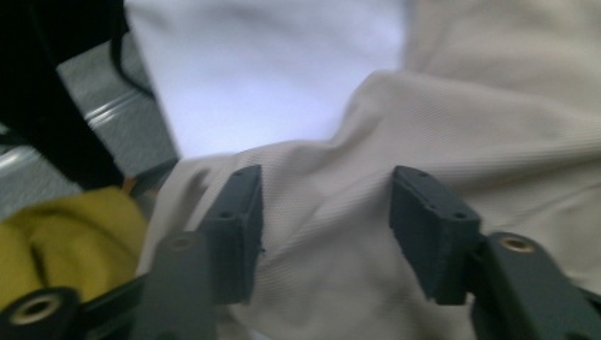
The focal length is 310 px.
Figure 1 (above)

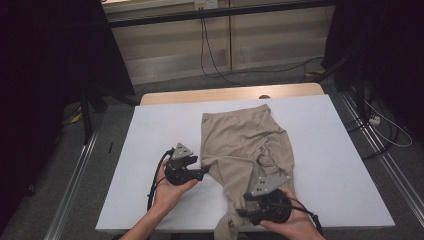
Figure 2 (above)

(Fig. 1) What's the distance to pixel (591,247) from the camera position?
roughly 3.7 inches

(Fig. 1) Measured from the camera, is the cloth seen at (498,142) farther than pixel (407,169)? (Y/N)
Y

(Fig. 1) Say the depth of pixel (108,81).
roughly 50.9 inches

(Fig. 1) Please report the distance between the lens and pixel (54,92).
roughly 12.4 inches

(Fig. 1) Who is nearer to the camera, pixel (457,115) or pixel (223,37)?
pixel (457,115)

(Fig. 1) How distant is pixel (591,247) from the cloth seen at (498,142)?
roughly 1.9 inches

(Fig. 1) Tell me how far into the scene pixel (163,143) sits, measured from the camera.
roughly 43.2 inches

